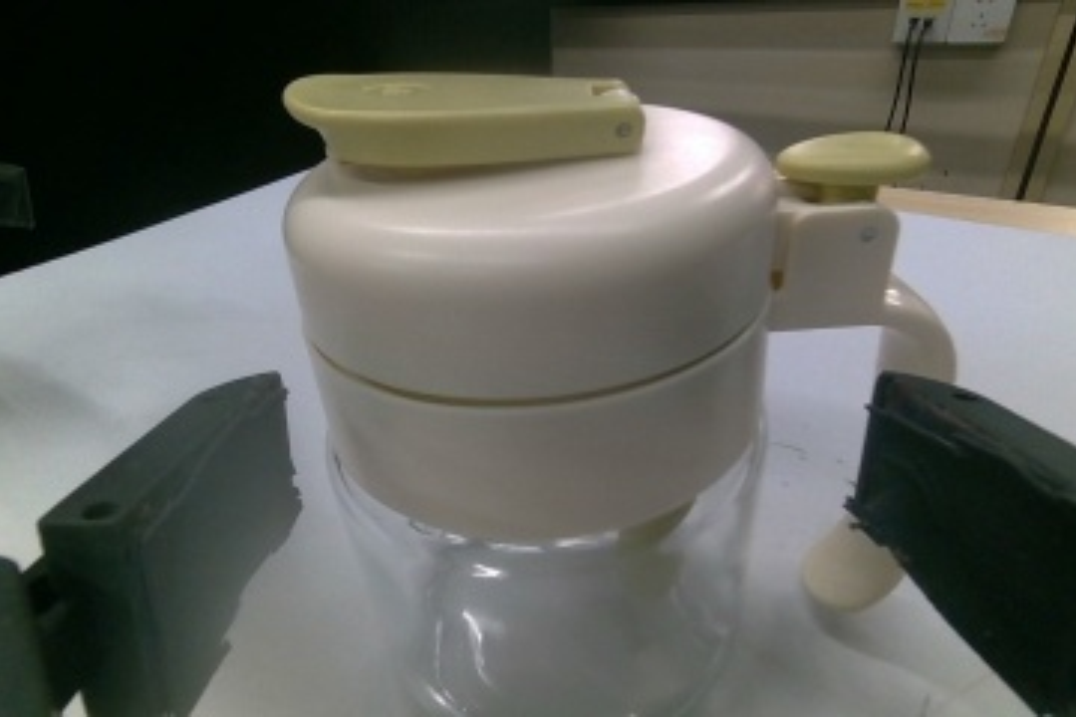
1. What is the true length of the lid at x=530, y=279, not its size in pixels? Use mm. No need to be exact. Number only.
65
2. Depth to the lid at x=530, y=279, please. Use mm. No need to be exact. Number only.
76
